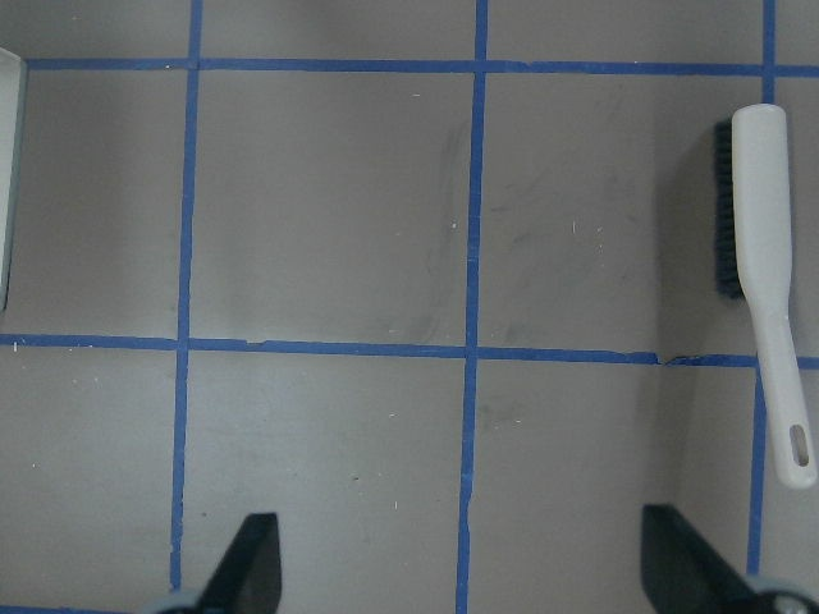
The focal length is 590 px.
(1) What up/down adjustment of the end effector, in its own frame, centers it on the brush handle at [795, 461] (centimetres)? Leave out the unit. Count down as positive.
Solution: 7.0
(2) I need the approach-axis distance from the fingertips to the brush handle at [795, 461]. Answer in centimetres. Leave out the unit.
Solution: 23.7
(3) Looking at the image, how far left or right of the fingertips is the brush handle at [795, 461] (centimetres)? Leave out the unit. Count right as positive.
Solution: 24.5
